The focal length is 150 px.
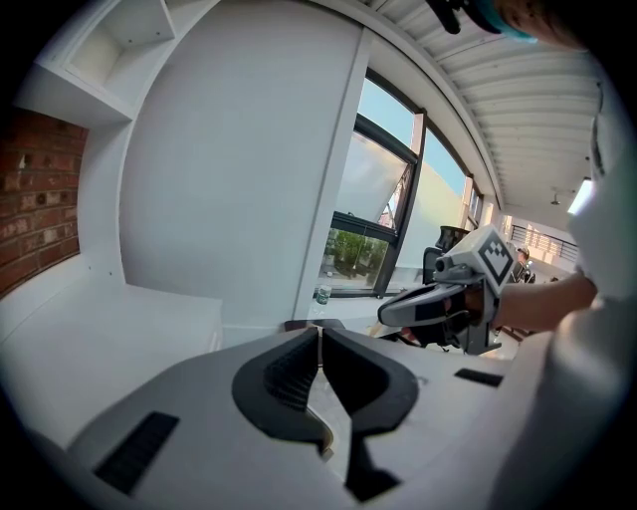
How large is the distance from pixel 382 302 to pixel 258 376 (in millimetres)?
1652

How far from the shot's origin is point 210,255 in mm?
647

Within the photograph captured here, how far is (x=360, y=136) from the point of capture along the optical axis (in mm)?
1106

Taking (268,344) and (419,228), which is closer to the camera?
(268,344)

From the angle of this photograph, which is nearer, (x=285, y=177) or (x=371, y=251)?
(x=285, y=177)

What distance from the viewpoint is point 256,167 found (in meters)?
0.617

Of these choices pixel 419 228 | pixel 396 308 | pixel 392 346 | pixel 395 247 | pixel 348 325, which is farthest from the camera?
pixel 419 228

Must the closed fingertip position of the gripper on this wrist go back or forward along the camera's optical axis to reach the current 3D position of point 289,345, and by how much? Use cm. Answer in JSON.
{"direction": "back", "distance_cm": 3.0}

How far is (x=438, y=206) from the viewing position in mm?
1651

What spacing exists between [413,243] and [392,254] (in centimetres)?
43.1

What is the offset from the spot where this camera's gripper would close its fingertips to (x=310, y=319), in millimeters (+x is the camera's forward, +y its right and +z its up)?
(852, -69, -391)

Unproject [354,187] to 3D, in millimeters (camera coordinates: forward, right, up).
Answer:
(1253, 317, 583)

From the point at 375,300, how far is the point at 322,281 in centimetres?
75.1

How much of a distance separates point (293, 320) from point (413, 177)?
1.661 metres

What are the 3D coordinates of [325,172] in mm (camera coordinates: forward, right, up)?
(732, 36, 423)

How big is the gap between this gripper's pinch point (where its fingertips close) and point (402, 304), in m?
0.105

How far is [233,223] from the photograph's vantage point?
2.140 ft

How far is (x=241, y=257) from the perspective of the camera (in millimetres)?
708

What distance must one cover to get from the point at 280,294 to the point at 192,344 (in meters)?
0.597

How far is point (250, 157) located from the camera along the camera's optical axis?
0.592 m

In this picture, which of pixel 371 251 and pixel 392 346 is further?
pixel 371 251

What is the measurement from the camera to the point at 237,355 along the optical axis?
6.4 centimetres

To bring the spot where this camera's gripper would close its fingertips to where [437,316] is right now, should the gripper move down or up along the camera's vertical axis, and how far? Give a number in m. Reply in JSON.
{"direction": "down", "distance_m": 0.020}

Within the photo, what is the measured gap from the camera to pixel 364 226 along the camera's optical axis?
1.211m

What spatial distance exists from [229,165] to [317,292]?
0.947 metres

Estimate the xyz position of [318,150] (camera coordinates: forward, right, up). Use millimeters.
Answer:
(693, -1, 533)

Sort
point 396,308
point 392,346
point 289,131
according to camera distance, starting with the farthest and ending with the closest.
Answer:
1. point 289,131
2. point 396,308
3. point 392,346
